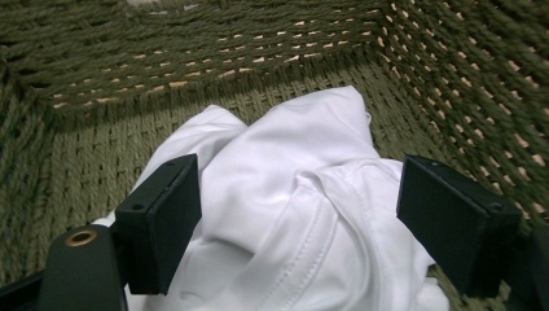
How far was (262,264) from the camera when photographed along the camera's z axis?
0.11 metres

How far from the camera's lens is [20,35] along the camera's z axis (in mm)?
155

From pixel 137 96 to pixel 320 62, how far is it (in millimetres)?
142

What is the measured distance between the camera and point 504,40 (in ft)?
0.41

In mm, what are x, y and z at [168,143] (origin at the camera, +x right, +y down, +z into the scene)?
(-61, -7, 163)

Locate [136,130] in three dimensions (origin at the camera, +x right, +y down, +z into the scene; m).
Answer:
(-0.098, -0.018, 0.198)

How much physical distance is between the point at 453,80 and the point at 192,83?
172 mm

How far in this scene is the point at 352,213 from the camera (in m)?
0.12

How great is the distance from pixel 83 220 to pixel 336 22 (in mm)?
210

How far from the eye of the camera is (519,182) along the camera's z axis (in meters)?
0.13

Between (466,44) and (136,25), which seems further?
(136,25)

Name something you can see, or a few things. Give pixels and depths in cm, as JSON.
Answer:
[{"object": "white cloth", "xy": [304, 219], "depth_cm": 11.5}]

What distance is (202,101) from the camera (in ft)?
0.68

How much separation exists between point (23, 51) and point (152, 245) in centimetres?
17.2

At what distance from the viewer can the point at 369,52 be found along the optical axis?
8.68 inches

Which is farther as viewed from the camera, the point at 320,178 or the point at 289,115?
the point at 289,115

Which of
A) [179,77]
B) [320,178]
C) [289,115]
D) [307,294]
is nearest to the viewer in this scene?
[307,294]

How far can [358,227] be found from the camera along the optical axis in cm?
11.7
